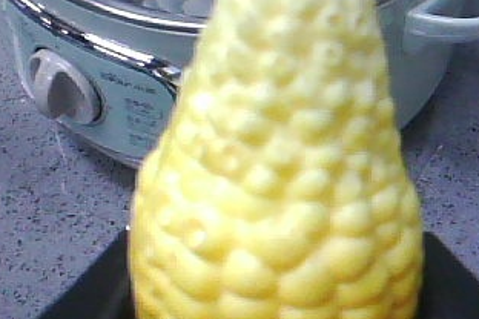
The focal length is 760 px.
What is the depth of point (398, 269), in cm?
9.4
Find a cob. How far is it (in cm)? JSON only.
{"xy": [275, 213], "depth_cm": 8.7}
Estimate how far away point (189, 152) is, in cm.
9.2
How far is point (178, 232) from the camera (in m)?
0.090
